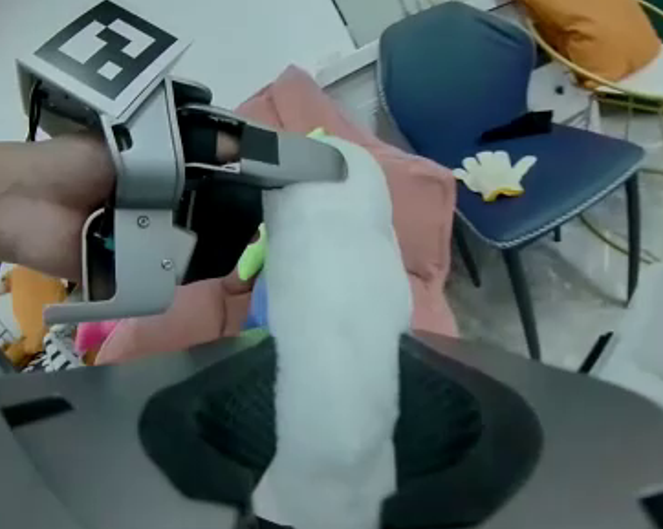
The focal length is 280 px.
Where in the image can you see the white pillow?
[336, 271]

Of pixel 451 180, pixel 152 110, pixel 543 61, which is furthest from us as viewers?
pixel 543 61

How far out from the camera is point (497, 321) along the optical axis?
741 millimetres

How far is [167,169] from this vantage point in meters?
0.103

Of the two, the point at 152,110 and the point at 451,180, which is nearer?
the point at 152,110

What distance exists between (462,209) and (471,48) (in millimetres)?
446

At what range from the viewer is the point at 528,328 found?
1.691 ft

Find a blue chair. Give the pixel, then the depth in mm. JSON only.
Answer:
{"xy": [480, 79], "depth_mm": 541}

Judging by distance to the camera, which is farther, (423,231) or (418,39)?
(418,39)

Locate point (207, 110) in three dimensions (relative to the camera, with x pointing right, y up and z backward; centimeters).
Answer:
(-6.2, 7.2, -11.5)

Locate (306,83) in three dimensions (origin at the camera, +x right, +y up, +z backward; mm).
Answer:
(-72, 488, -643)

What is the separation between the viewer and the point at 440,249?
355 millimetres

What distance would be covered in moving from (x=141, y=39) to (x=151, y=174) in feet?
0.230

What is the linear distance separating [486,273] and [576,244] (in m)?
0.314

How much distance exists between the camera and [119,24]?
81 mm

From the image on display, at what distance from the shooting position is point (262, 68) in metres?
0.970

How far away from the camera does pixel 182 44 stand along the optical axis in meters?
0.100

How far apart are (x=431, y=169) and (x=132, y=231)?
1.069 ft

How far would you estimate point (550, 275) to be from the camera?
718mm
